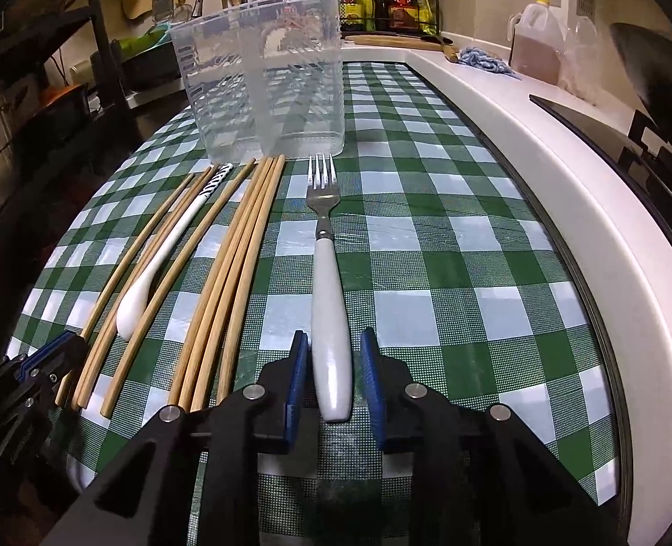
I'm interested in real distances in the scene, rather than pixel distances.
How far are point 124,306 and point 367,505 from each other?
16.8cm

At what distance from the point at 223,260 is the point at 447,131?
0.900 feet

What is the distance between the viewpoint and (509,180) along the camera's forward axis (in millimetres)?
210

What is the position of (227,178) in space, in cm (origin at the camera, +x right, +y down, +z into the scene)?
(-9.8, -8.5, 22.9)

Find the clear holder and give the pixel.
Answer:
(265, 77)

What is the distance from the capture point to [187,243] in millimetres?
172

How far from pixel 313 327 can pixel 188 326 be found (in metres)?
0.071

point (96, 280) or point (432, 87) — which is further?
point (432, 87)

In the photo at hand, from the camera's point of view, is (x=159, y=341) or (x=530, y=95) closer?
(x=159, y=341)

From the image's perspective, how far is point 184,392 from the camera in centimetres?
11.1

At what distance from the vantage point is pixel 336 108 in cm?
20.8

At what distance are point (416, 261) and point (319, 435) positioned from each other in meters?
0.107

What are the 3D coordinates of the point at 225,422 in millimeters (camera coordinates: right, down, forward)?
(-30, 41, 65)

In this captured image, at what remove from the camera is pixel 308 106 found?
20.5cm

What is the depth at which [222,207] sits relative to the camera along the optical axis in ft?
0.661

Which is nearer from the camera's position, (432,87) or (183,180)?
(183,180)

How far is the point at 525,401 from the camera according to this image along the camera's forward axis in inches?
3.98

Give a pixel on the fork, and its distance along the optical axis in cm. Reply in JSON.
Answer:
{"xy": [329, 310], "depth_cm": 13.0}

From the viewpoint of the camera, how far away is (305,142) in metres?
0.231
